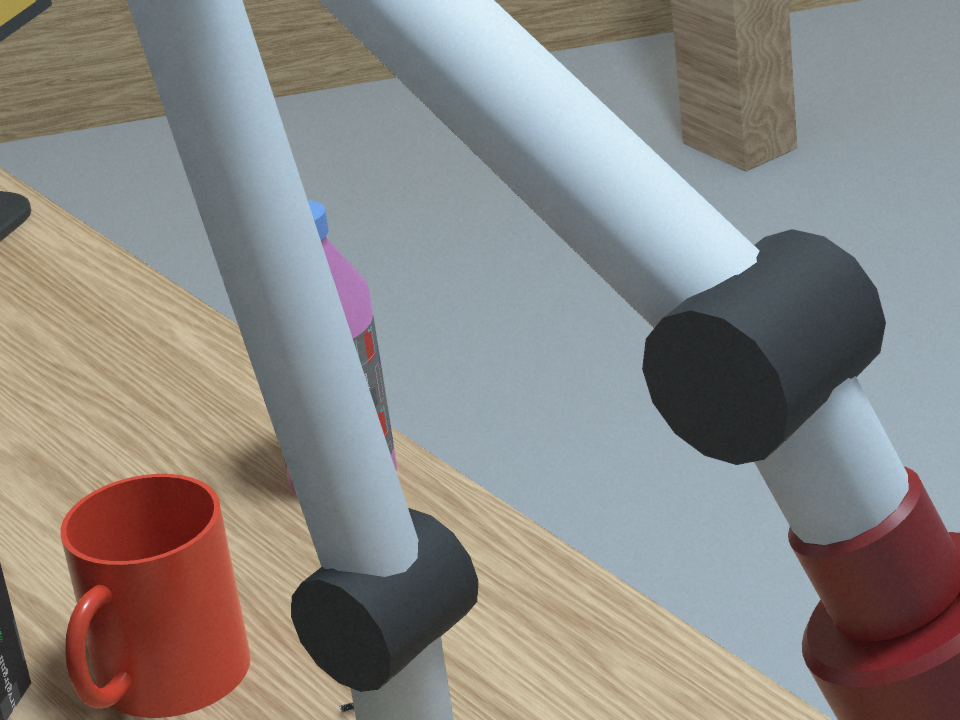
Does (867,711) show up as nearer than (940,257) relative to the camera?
Yes

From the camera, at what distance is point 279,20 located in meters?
3.97

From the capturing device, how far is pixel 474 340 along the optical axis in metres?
3.29

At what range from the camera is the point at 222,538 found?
1.28 metres

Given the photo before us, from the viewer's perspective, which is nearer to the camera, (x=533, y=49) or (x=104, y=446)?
(x=533, y=49)

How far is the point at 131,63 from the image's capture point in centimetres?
397.5

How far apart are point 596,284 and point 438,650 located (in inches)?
88.80

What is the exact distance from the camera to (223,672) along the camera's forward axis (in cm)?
129.8

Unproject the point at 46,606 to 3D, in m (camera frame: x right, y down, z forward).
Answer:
(-0.238, 0.135, 1.393)

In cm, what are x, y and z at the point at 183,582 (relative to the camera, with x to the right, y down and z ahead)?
(-14.7, 11.1, 126.0)

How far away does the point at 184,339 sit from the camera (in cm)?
163.7

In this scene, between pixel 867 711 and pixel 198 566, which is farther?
pixel 198 566

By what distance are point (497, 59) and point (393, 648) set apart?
31.8cm

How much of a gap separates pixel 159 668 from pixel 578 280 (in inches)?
84.80

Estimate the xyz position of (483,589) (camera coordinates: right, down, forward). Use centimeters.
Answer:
(0.2, 12.3, 135.8)

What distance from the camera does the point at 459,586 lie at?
3.712 ft

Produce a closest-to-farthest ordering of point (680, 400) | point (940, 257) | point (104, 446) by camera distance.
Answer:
point (680, 400) → point (104, 446) → point (940, 257)

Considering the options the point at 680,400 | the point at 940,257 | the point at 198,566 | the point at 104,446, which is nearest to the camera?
the point at 680,400

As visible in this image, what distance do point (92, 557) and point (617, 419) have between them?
71.03 inches

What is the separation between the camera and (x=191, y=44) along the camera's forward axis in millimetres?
1015

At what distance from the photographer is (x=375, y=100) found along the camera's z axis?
398.2 centimetres

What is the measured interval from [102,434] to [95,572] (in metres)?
0.30

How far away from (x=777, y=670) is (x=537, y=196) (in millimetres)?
1803
